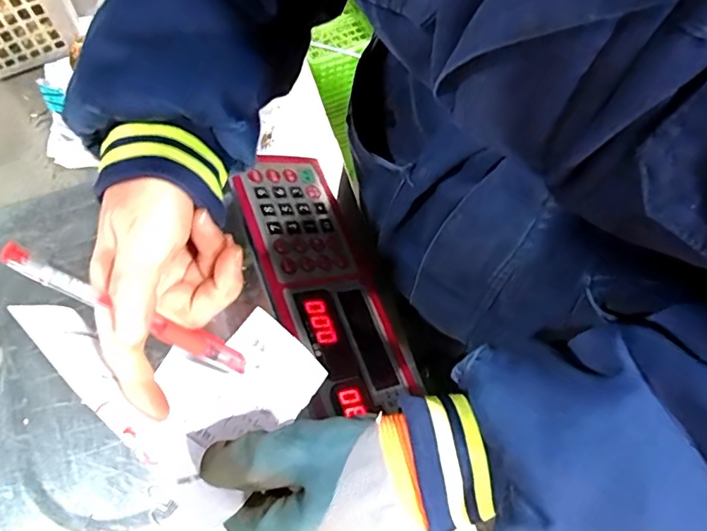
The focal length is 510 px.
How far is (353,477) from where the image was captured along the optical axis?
0.231 meters

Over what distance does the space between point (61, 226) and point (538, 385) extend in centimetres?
34.6

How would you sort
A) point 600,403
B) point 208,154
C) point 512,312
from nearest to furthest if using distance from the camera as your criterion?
point 600,403 → point 208,154 → point 512,312

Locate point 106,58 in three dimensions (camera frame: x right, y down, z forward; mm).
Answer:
(-123, -103, 252)

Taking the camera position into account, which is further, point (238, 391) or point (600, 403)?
point (238, 391)

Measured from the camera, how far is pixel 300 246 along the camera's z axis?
1.406 feet

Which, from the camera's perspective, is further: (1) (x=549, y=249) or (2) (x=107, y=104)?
(1) (x=549, y=249)

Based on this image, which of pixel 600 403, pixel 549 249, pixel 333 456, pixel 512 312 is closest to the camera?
pixel 600 403

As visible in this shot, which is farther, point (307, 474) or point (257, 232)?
point (257, 232)

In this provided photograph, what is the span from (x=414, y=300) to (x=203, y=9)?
29.3 centimetres

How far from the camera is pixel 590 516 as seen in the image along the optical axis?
19.7cm

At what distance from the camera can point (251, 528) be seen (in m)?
0.242

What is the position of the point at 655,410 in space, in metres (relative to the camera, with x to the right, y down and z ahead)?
(0.120, 0.058, 0.212)

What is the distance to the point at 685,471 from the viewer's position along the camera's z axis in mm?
202

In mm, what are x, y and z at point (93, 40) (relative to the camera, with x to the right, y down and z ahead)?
(-135, -116, 262)

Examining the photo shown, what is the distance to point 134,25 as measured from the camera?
26.0 cm

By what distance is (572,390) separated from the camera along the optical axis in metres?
0.218

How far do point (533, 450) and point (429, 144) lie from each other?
0.206m

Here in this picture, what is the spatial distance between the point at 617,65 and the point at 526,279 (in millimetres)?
213

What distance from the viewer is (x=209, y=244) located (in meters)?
0.277

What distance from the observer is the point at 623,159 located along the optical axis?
15.8 cm

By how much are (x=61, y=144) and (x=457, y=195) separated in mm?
415

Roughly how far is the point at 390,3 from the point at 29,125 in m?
0.493
